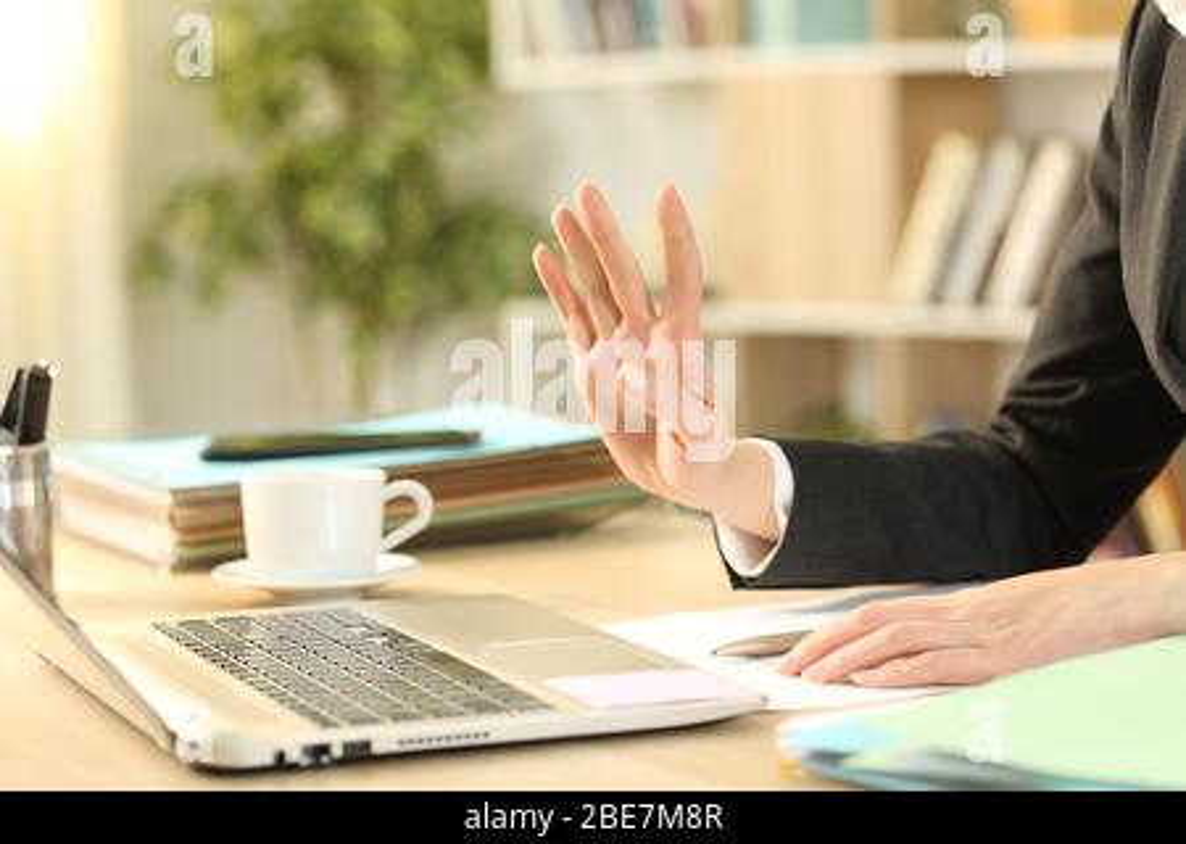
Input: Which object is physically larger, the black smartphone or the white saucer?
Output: Larger one: the black smartphone.
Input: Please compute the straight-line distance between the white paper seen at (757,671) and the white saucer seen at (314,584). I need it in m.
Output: About 0.30 m, straight-line.
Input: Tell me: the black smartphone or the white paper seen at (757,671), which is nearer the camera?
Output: The white paper is closer.
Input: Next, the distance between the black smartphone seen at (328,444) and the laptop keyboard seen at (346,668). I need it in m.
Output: About 0.47 m.
